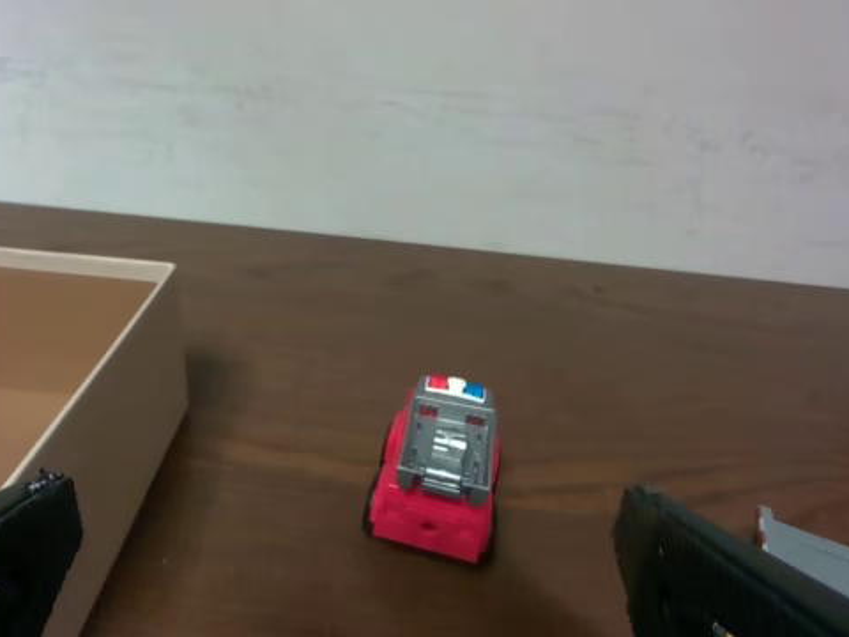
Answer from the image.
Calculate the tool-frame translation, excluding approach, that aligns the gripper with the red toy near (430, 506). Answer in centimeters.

Right: 3.8 centimeters, down: 10.6 centimeters.

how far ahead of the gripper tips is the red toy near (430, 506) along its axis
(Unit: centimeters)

11.9 centimeters.

